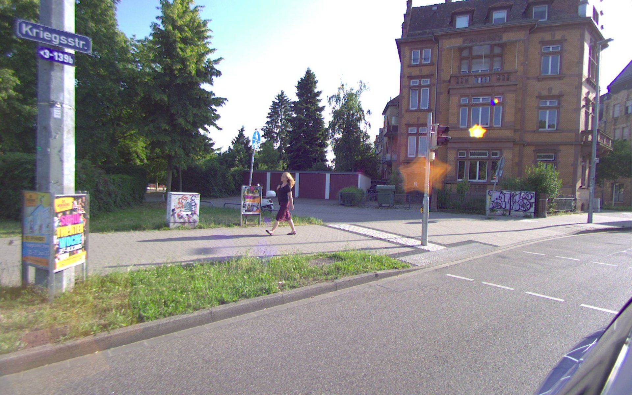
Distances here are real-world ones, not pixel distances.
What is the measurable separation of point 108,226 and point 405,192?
72.1 ft

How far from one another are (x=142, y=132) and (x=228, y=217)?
740cm

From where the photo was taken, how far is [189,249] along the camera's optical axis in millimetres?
6681

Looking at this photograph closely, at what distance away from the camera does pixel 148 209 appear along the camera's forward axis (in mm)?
14873

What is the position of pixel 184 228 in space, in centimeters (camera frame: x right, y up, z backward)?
(-350, -91, -896)

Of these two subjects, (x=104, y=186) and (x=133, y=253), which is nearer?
(x=133, y=253)

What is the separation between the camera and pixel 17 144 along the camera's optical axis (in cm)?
1530

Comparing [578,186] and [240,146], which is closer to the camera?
[578,186]

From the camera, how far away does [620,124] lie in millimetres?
45512

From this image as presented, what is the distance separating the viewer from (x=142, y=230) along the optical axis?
8370 mm

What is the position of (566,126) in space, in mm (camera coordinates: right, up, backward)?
(17636, 4502, -22661)

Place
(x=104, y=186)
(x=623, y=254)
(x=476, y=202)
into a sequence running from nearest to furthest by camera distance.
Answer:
(x=623, y=254) → (x=104, y=186) → (x=476, y=202)

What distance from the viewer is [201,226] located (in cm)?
924

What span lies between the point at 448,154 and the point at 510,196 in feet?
25.2

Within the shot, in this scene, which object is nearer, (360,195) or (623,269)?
(623,269)

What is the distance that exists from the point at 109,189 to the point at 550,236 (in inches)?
651

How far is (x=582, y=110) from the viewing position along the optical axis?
2233cm

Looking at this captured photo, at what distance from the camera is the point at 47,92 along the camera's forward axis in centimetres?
393

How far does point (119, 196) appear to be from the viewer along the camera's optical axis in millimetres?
14109

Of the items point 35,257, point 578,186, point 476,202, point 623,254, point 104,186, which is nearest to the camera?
point 35,257

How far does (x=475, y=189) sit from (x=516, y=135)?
4.75 metres

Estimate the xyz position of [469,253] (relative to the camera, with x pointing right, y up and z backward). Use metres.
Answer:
(3.94, -1.43, -8.14)

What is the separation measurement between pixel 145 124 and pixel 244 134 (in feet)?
177
